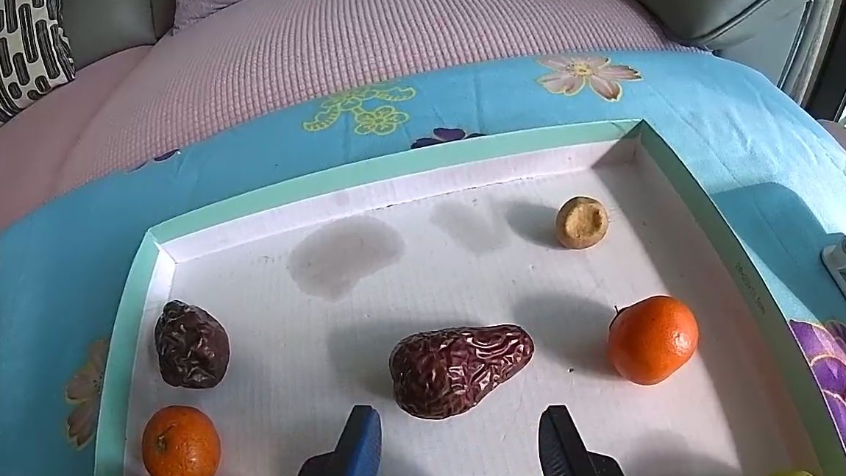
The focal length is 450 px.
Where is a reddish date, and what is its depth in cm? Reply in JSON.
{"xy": [459, 367], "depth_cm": 15.5}
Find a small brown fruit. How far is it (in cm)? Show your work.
Location: (582, 222)
Edges: (582, 196), (582, 249)
Span in the image = 249 - 196 = 53 px
Real span ~ 2.5 cm
Depth = focal length * real span / span in the image = 450 * 2.5 / 53 = 21.2 cm
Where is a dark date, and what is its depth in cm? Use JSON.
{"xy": [190, 345], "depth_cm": 16.7}
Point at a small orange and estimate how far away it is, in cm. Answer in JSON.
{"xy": [652, 340], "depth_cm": 15.3}
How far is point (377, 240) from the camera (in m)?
0.227
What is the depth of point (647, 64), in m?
0.317
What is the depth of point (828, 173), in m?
0.236
